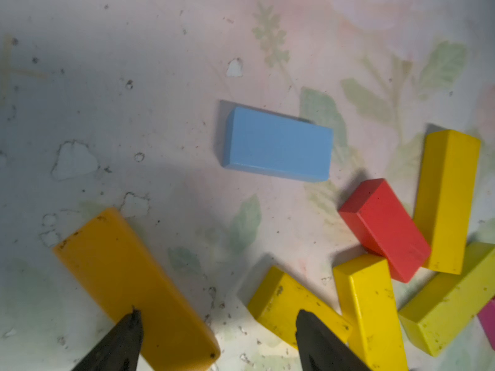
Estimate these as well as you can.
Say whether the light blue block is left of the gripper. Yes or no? No
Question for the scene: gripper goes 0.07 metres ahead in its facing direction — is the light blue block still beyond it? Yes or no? No
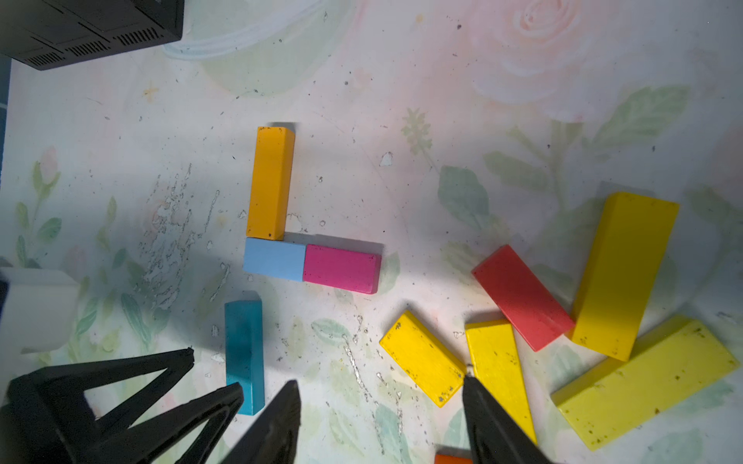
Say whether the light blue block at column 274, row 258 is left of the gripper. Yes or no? Yes
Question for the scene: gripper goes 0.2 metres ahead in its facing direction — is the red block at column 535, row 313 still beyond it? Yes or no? No
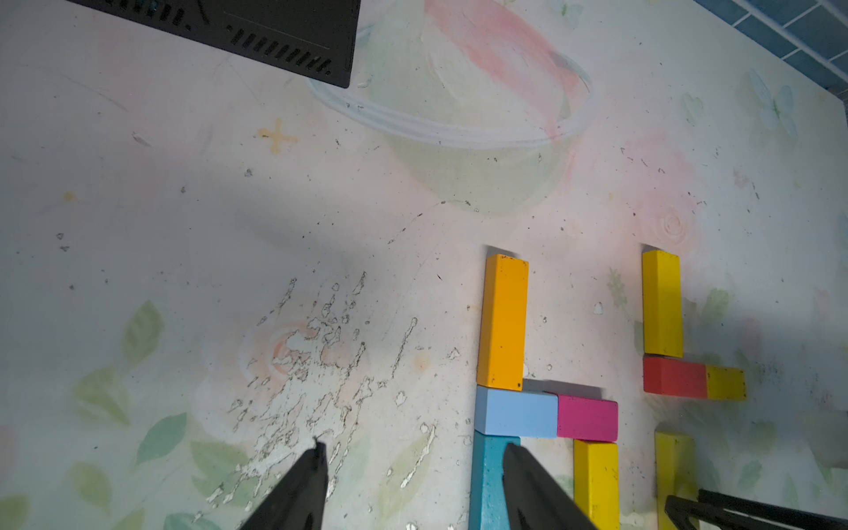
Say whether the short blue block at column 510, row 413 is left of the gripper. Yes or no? No
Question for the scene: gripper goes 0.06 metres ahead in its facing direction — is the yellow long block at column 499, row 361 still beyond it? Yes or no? Yes
